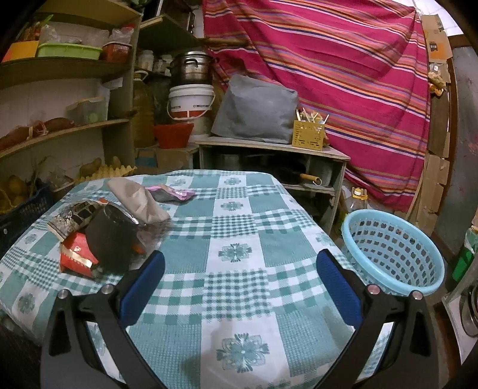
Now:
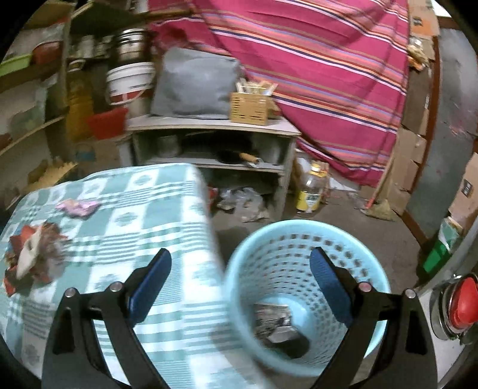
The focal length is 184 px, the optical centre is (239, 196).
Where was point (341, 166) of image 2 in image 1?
[377, 192]
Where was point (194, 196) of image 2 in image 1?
[288, 194]
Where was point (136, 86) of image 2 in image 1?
[199, 105]
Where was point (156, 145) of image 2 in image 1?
[217, 162]
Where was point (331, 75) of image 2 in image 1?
[368, 107]
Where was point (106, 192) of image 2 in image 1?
[197, 187]
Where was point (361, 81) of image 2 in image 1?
[393, 111]
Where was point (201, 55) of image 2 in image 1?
[264, 84]
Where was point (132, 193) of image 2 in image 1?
[227, 189]
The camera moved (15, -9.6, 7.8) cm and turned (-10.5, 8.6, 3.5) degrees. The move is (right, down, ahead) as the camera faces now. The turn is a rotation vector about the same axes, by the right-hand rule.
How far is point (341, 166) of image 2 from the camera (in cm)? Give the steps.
Same point in image 1: (377, 192)
Lens distortion: too large to triangulate
Depth ≈ 119.0 cm
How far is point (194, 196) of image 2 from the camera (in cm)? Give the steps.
Same point in image 1: (288, 194)
Lens distortion: small
Without the rotation = (288, 194) rotated by (10.5, -8.6, -3.5) degrees = (259, 158)
Parallax in x = 259 − 194 = 65 px
Pixels from centre = 259 − 239 = 20 px
Depth = (focal length × move right − pixels from centre × move ahead) / parallax = (184 × 15 − 20 × 7.8) / 65 = (2760 − 156) / 65 = 2604 / 65 = 40.1 cm
